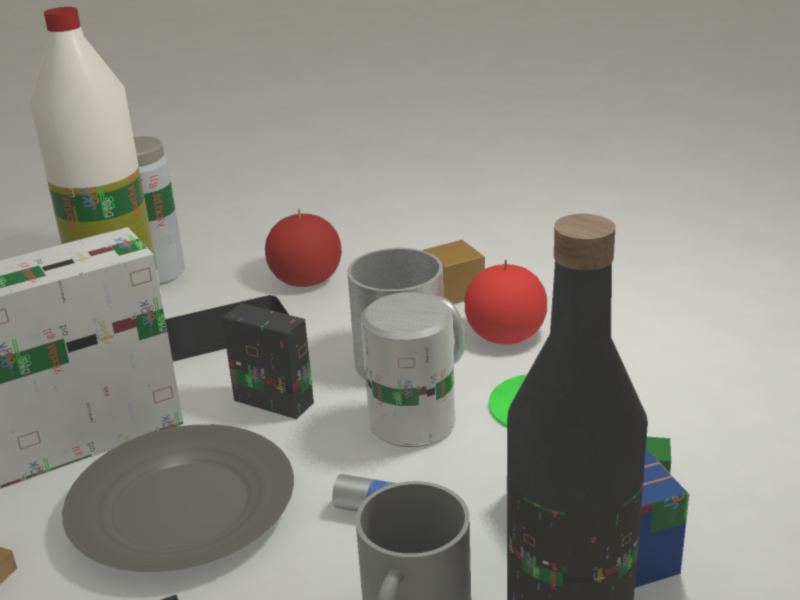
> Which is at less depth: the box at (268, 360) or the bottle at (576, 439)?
the bottle
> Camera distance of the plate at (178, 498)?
81.3 centimeters
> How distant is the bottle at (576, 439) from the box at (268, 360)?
40.5 centimeters
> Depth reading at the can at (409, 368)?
82.1 centimeters
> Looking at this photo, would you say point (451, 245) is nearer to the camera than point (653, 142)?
yes
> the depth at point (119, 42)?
207.9 centimeters
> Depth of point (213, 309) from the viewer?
107.1 centimeters
